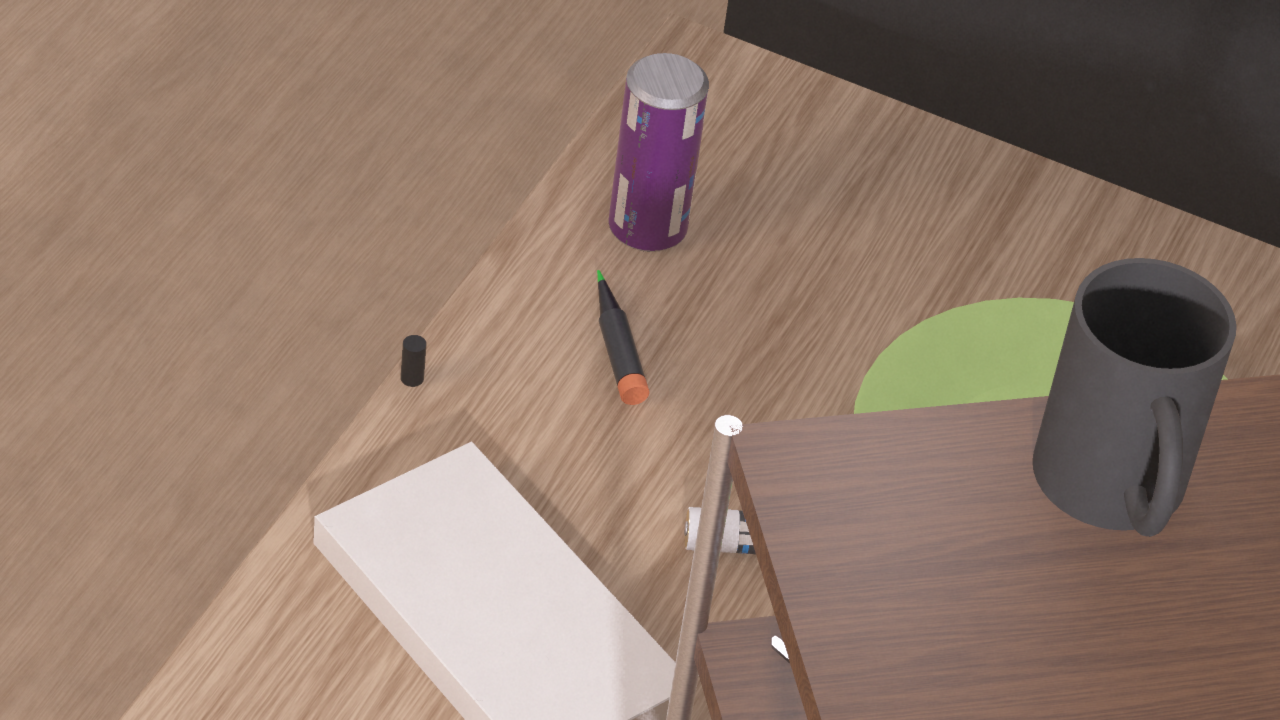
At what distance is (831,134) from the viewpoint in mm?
2299

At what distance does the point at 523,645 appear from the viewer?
1.922 meters

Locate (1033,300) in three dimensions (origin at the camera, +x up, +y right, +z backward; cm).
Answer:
(3.9, 25.6, -216.7)

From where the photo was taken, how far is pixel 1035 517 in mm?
1472

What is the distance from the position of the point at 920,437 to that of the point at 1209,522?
13.4 cm

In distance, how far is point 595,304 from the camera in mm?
2160

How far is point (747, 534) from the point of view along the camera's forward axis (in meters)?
2.005

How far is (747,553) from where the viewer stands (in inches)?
79.33

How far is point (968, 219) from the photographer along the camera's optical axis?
2.252 meters

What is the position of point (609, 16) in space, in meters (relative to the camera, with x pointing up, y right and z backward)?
(0.343, -0.030, -3.326)

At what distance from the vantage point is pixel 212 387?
9.582 feet

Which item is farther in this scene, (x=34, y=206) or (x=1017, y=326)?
(x=34, y=206)

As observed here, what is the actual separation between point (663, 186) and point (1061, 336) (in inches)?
10.87

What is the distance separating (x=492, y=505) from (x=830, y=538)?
570 millimetres

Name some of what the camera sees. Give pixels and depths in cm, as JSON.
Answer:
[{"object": "marker", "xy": [621, 347], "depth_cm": 211.0}, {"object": "box", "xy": [493, 598], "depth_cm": 194.5}]

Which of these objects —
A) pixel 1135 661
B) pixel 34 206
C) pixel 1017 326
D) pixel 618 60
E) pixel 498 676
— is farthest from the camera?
pixel 618 60

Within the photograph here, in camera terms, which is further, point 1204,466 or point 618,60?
point 618,60

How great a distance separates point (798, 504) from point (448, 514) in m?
0.555
